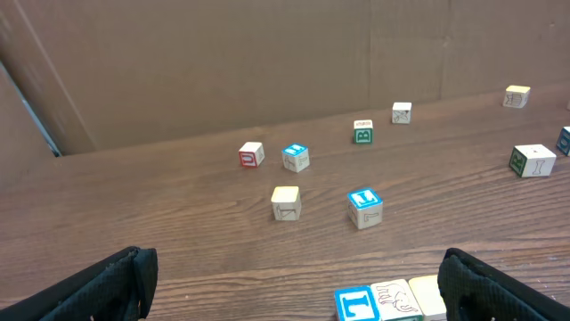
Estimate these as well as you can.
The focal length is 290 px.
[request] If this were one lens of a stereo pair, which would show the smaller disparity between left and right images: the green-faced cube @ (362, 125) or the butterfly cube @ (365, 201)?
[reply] the green-faced cube
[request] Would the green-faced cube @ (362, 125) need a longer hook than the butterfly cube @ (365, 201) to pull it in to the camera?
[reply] yes
